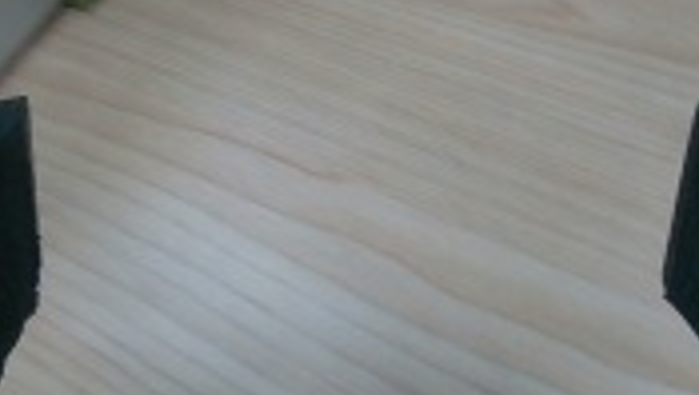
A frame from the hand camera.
closer to viewer point (1, 93) vs point (597, 393): point (597, 393)
point (157, 253) depth estimate: 21.9 cm
measured distance point (1, 93) to point (41, 309): 7.3 cm
point (649, 377) depth: 21.1 cm
estimated depth of point (41, 309): 20.8 cm
point (421, 381) → point (649, 377) length: 5.2 cm
lens-to-point (513, 5) distance: 27.9 cm
real distance point (157, 253) to point (513, 5): 13.9 cm
